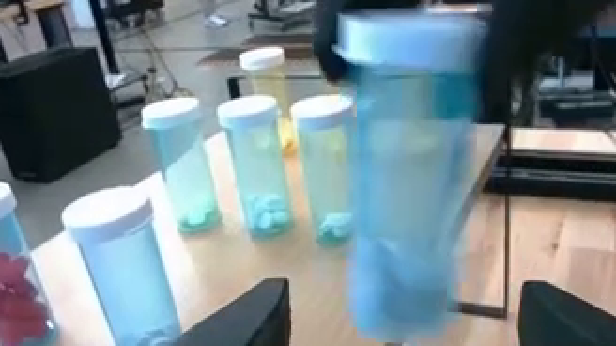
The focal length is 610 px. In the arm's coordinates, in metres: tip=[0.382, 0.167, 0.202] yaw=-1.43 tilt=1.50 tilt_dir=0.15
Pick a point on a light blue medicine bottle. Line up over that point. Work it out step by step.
Light blue medicine bottle: at (408, 49)
Where the gripper would land: (417, 310)
Error right in the image: about 0.002 m
Error up in the image: about -0.004 m
Image right, in the arm's axes = (cos(yaw), sin(yaw)) = (cos(-1.43), sin(-1.43)) = (0.140, -0.990)
Image up, in the arm's axes = (-sin(yaw), cos(yaw)) = (0.990, 0.140)
Move = error right * image right + error up * image up = 0.002 * (0.140, -0.990) + (-0.004) * (0.990, 0.140) = (-0.004, -0.003) m
New position = tip + move = (0.382, 0.167) + (-0.004, -0.003) = (0.378, 0.164) m
Distance to move = sqrt((-0.004)^2 + (-0.003)^2) = 0.005 m
Lined up before moving (within 0.02 m)? 0.005 < 0.02, so yes
